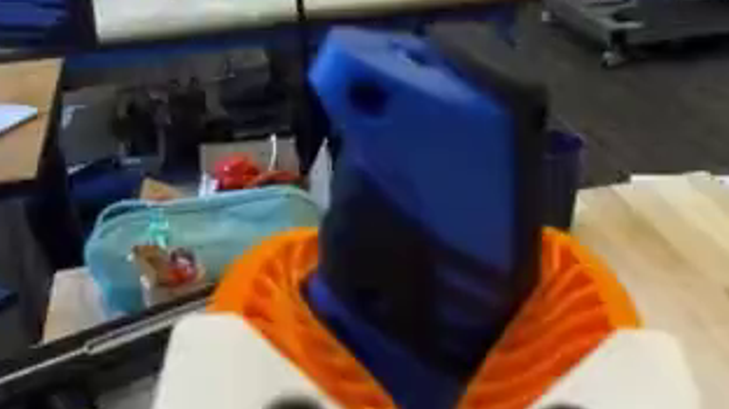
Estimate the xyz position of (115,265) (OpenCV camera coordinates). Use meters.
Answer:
(-0.214, 0.052, 0.751)

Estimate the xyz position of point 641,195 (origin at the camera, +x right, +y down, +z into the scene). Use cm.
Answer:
(30.7, -1.0, 93.3)

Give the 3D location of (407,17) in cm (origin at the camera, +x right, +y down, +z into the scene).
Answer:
(8.4, -36.0, 163.3)

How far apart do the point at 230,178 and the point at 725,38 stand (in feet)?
9.596

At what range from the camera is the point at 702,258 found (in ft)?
2.713

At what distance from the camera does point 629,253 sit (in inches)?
33.07

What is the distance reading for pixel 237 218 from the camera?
766mm

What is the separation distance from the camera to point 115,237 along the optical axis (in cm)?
75.6

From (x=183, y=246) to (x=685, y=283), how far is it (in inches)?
18.15

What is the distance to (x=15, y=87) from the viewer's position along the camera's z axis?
127.9 centimetres

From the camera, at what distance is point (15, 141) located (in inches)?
44.32

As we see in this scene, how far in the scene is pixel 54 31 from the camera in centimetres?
113.1

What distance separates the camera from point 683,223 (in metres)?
0.882

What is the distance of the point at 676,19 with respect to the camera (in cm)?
338.4
